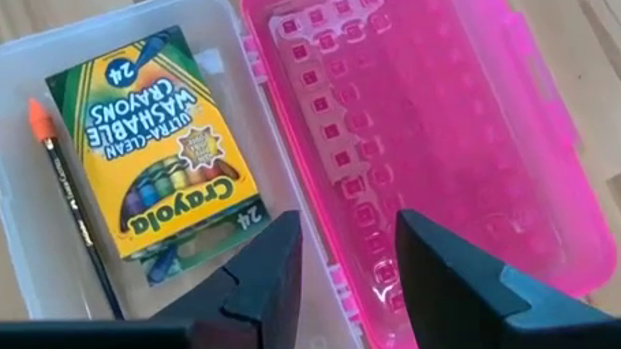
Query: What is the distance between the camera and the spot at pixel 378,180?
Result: 0.254 meters.
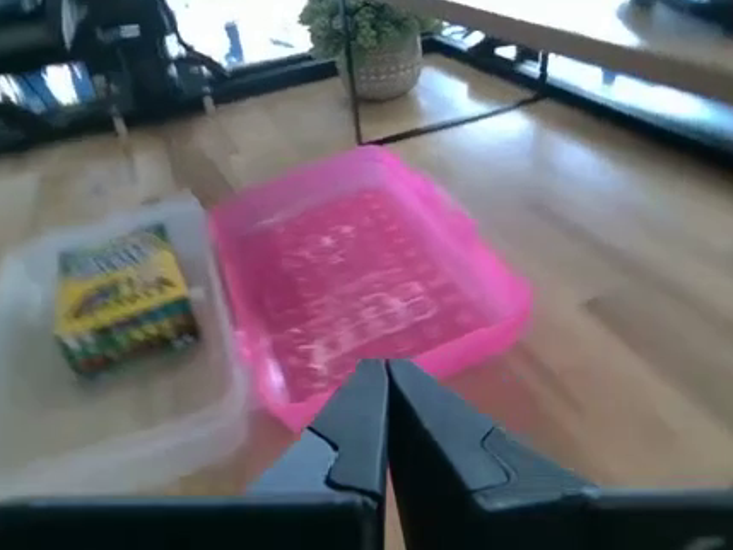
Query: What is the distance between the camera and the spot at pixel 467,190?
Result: 0.435 meters.
